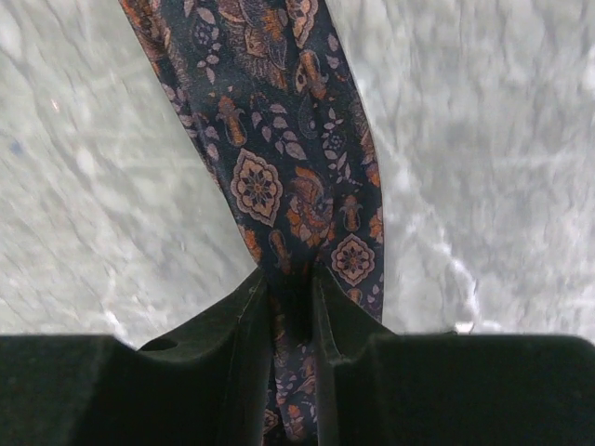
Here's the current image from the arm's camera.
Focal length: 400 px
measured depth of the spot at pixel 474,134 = 13.1 cm.
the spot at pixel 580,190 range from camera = 14.5 cm.
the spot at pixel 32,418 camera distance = 3.0 cm.
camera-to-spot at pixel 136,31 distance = 10.6 cm.
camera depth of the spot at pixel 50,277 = 14.7 cm.
